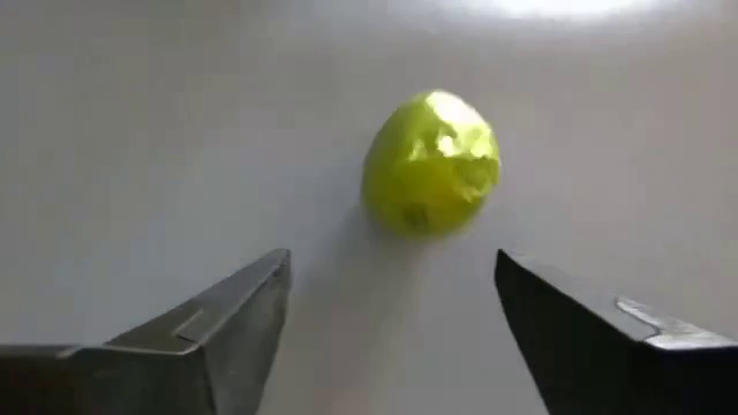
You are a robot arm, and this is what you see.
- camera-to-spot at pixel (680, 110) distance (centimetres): 17.7
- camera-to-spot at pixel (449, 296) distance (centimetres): 14.9
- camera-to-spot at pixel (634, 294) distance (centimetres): 15.2
